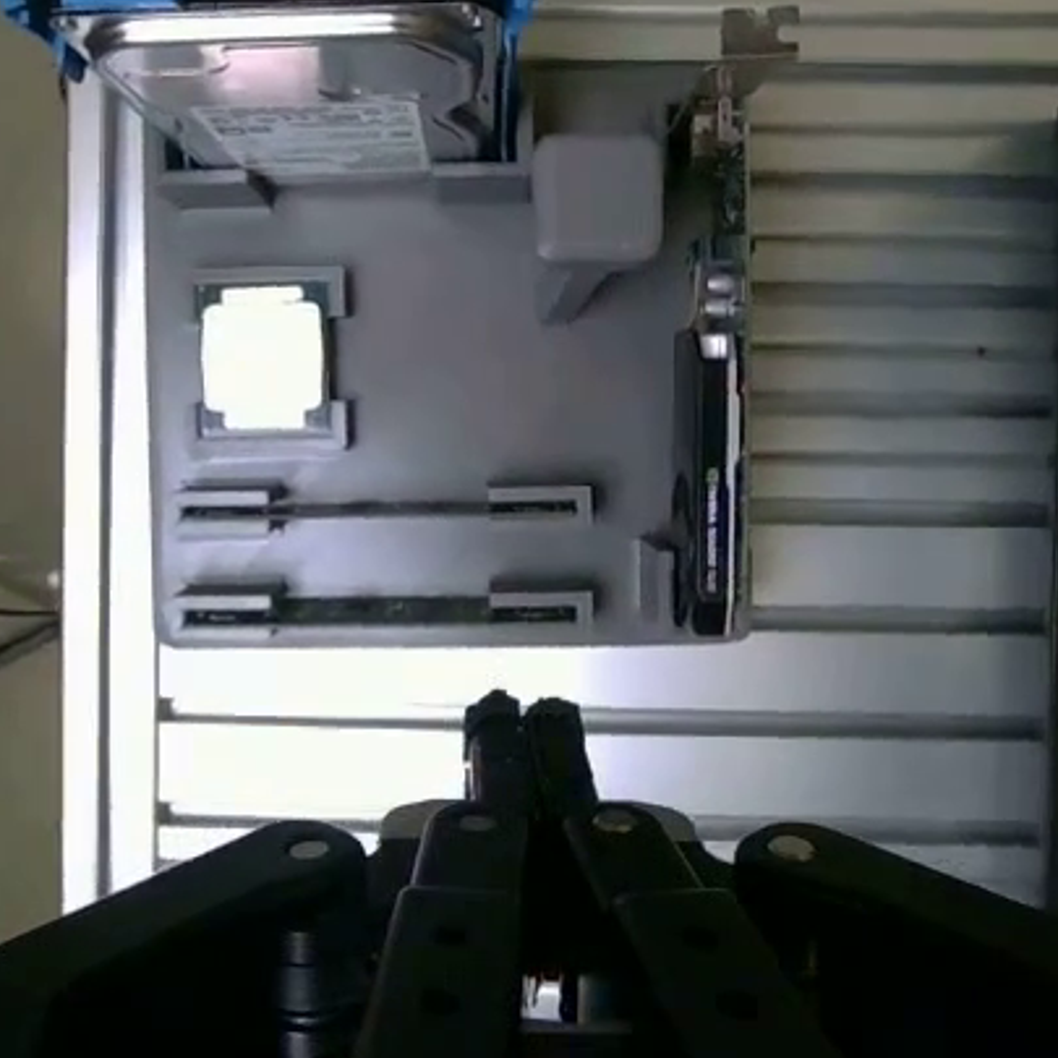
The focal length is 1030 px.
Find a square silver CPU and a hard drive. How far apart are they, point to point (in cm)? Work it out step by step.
Square silver CPU: at (267, 356), depth ≈ 35.8 cm
Hard drive: at (291, 56), depth ≈ 24.0 cm
Difference across the image ≈ 6.4 cm
Depth difference = 35.8 - 24.0 = 11.8 cm
Straight-line distance = √(difference across the image² + depth difference²) = √(6.4² + 11.8²) = 13.4 cm
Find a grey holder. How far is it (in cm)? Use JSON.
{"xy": [390, 419], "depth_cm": 37.0}
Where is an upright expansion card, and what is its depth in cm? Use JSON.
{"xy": [709, 419], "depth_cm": 29.5}
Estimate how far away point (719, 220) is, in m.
0.30
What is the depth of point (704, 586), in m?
0.30
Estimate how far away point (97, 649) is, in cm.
38.2
